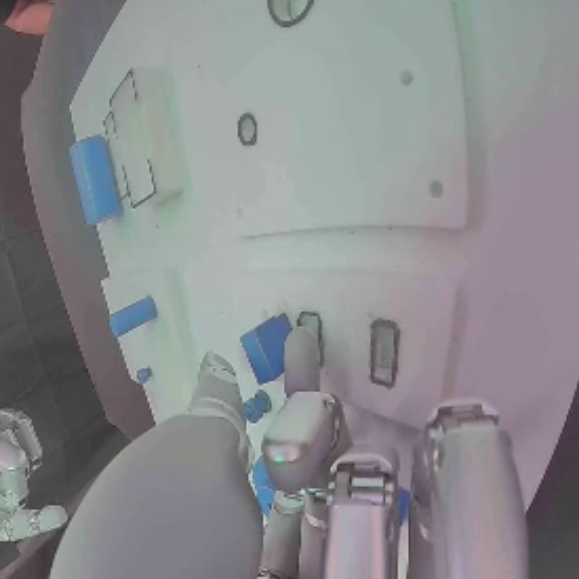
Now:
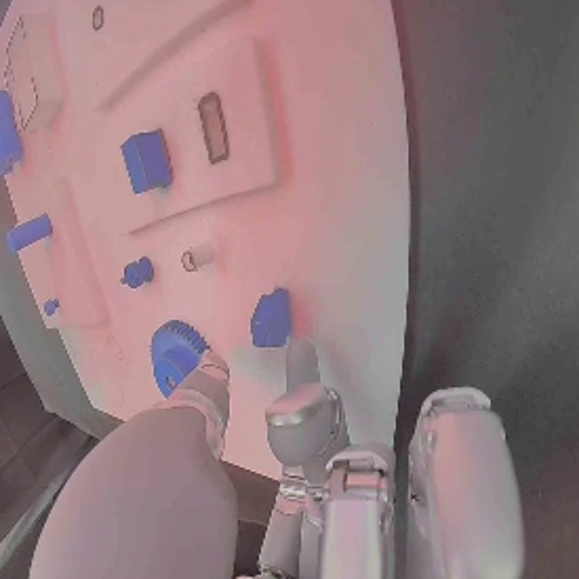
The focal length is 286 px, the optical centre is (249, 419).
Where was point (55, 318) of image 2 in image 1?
[146, 384]
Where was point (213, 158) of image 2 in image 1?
[376, 379]
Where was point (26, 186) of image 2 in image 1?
[123, 247]
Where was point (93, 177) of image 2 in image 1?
[214, 291]
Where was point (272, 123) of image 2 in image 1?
[445, 379]
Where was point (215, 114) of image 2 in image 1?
[390, 343]
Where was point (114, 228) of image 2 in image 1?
[235, 353]
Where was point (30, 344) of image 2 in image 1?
[101, 366]
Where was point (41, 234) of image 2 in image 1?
[143, 319]
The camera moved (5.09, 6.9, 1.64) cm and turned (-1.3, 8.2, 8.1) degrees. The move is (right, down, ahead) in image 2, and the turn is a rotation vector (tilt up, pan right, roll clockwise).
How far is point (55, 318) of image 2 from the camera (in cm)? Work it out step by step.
In image 1: (146, 384)
Lens distortion: too large to triangulate
Depth ≈ 27.3 cm
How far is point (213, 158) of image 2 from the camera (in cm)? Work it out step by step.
In image 1: (376, 379)
Lens distortion: too large to triangulate
Depth ≈ 10.7 cm
